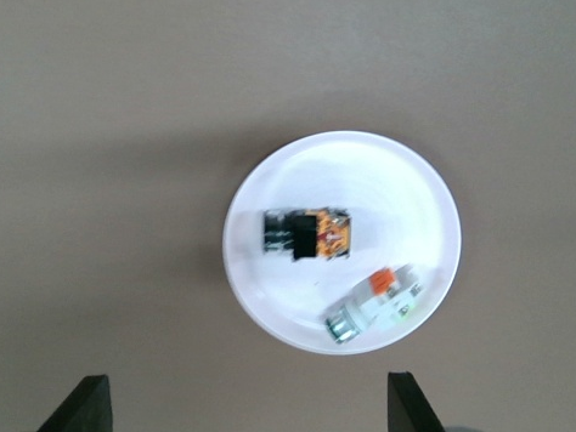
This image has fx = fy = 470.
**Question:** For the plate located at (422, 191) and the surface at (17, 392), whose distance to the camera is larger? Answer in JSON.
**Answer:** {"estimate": "surface at (17, 392)"}

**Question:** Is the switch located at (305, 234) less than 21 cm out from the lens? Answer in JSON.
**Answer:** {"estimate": false}

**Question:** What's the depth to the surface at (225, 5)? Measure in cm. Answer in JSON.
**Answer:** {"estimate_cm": 34.2}

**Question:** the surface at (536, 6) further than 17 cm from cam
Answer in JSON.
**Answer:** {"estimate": true}

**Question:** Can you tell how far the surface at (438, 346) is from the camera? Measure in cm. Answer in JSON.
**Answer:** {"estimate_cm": 41.1}

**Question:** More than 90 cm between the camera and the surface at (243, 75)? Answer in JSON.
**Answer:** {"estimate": false}

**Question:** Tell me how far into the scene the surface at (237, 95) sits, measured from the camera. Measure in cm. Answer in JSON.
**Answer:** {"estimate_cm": 35.9}

